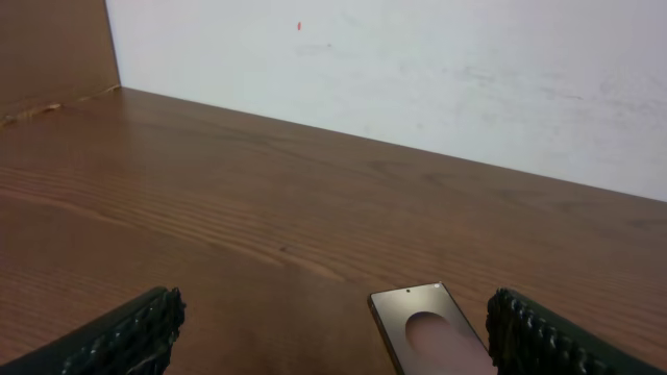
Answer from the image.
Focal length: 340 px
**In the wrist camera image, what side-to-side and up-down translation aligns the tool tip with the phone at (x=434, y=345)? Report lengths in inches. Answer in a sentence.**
To line the gripper up with the phone at (x=434, y=345), it should move 3.1 in to the right and 6.2 in down.

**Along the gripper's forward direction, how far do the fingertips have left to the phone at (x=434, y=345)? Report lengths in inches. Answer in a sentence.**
Along the gripper's pointing direction, the phone at (x=434, y=345) lies ahead of the fingertips by 4.5 in.

